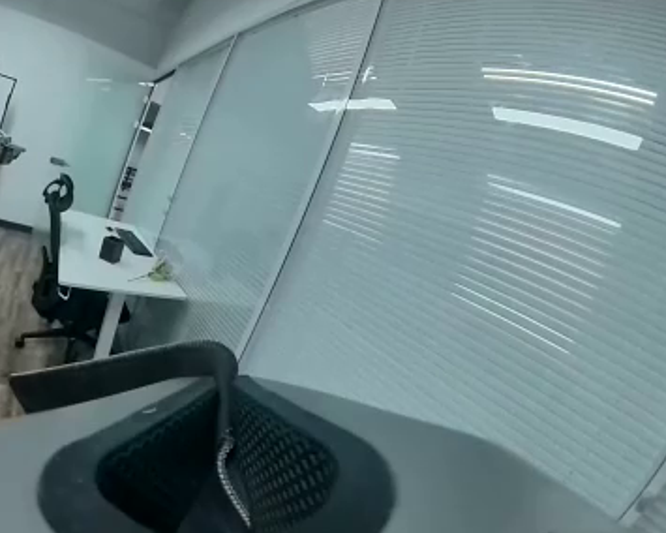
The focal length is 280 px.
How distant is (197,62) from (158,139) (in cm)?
81.8

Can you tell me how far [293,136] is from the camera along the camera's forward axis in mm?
1085

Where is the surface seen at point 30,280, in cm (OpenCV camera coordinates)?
(-269.9, 21.3, 163.3)

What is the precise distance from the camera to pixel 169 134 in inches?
77.12

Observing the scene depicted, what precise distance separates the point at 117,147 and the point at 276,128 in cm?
321.8

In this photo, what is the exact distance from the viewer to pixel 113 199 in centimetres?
297.8

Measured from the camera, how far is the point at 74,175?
97.21 inches

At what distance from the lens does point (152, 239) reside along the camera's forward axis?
5.649 ft

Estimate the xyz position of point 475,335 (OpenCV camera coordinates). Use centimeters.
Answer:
(33.0, 15.5, 66.5)

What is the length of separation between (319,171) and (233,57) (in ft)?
4.424

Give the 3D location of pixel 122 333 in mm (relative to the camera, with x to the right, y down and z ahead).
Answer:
(-1572, 570, 1768)

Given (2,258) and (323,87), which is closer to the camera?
(323,87)

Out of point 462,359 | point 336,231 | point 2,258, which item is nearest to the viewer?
point 462,359

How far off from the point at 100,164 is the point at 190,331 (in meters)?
3.191

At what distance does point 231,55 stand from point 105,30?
2.814 m

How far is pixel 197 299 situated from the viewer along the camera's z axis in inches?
49.48

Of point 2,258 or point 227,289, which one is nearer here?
point 227,289

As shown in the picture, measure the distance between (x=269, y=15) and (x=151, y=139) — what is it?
1.762m

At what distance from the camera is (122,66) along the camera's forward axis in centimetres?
252.9

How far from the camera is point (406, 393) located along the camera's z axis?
719 millimetres

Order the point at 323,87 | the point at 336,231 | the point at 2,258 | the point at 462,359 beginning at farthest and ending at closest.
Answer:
the point at 2,258, the point at 323,87, the point at 336,231, the point at 462,359

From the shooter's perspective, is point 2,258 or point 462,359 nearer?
point 462,359

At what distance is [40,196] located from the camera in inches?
87.03
